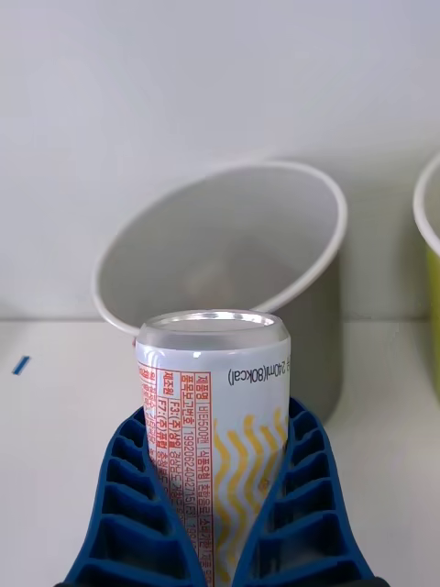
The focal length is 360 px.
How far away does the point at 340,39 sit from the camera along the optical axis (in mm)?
233

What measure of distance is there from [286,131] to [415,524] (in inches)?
13.26

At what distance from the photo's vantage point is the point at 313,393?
338 mm

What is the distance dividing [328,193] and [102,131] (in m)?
0.214

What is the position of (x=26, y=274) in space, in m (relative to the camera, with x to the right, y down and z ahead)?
(-0.306, -0.031, 0.567)

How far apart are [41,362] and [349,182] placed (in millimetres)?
525

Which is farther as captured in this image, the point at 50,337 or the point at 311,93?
the point at 50,337

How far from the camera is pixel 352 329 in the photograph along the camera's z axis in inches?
17.04

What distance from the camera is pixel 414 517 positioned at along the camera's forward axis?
29.5 cm

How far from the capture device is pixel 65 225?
0.449 metres

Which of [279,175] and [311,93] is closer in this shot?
[311,93]

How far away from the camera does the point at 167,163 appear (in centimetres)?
33.9

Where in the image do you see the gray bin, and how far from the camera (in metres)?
(229,249), 0.374 metres

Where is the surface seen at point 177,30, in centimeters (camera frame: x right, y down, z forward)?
(-2.9, -18.6, 25.2)

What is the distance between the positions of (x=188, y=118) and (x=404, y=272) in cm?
26.6

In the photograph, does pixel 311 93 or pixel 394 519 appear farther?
pixel 394 519

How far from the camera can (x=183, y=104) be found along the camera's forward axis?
291 millimetres

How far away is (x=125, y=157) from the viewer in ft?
1.133
